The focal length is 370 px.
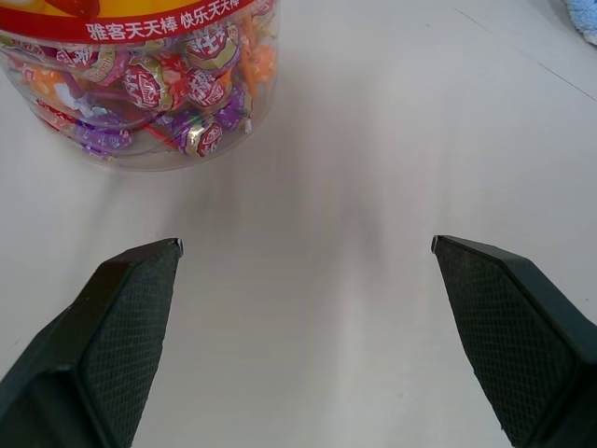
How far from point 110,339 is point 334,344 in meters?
0.11

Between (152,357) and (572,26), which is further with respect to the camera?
(572,26)

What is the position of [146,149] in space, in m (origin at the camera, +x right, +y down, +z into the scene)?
(-0.063, -0.032, 0.161)

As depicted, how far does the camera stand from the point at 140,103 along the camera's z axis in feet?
0.47

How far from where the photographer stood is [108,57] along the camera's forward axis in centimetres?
12.0

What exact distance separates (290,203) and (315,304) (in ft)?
0.17

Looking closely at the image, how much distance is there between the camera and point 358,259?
16.9 cm

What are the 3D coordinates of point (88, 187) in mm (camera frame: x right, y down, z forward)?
(-95, -16, 172)

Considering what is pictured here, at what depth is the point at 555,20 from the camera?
11.16 inches

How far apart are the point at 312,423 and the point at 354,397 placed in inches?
0.76

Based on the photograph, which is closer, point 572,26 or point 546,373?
point 546,373

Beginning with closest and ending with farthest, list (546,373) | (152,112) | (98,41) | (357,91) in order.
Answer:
(546,373) < (98,41) < (152,112) < (357,91)

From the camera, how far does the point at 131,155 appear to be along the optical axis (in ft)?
0.53

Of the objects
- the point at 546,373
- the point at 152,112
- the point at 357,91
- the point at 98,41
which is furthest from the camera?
the point at 357,91

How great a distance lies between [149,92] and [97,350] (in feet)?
0.36

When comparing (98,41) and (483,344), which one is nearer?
(483,344)

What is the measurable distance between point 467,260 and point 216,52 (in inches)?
4.45

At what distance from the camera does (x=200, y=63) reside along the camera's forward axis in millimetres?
137

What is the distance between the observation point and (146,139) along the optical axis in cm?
15.8

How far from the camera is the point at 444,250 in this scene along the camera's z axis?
0.315ft

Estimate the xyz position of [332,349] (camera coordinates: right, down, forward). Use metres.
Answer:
(0.018, 0.053, 0.151)

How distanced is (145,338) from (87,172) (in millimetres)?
131

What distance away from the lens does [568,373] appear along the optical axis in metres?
0.06
